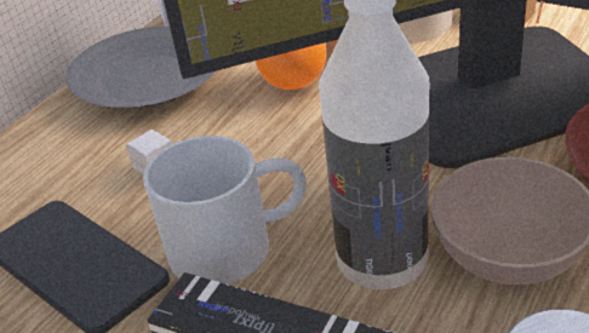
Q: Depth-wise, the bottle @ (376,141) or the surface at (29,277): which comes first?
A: bottle @ (376,141)
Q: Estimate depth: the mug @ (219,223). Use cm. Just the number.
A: 54.2
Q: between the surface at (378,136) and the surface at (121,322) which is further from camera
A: surface at (121,322)
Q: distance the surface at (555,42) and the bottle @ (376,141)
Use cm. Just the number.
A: 39.2
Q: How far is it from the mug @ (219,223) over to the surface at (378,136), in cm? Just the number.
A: 13.8
